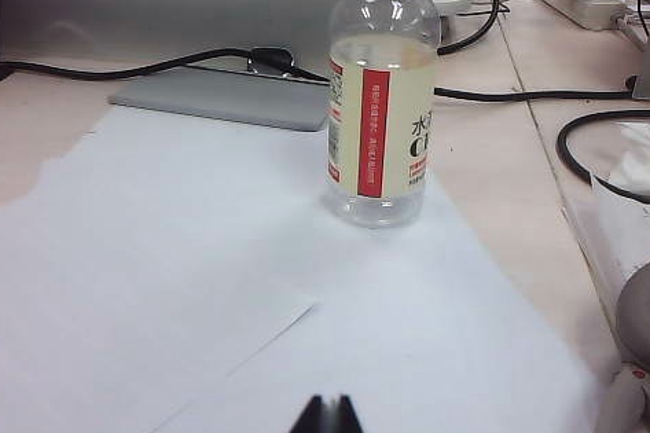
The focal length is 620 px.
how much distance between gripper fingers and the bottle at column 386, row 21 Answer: 26.6 cm
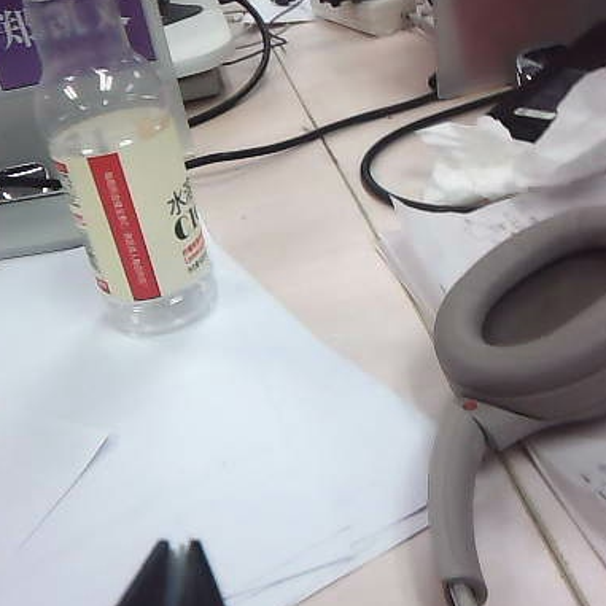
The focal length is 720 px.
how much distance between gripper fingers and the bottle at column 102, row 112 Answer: 26.7 cm
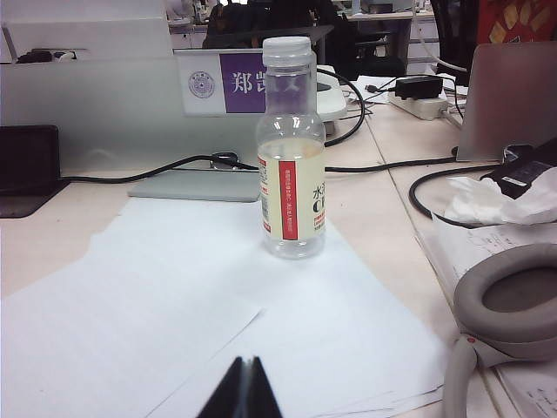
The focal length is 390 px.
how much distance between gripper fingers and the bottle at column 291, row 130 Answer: 26.6 cm
